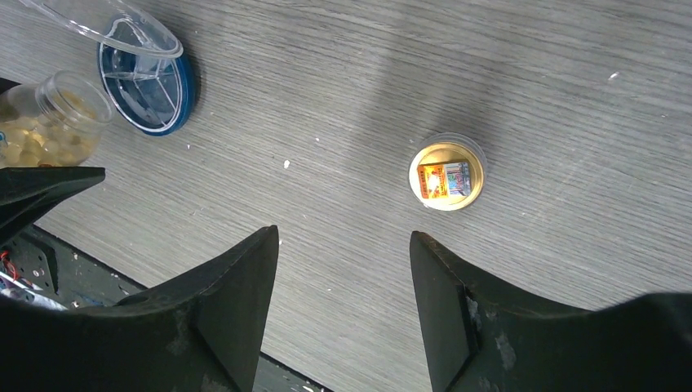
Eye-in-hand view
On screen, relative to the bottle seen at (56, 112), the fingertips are lower.
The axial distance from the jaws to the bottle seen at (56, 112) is 7.4 centimetres.
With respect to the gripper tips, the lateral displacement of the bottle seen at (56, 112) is 15.5 centimetres left.
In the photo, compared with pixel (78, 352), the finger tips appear higher.
